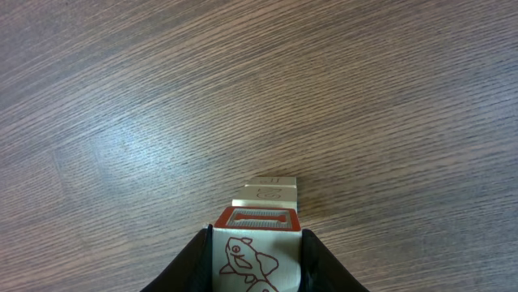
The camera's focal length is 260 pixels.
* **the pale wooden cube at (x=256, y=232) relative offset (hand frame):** right by 0 mm / up by 9 mm / back by 5 mm
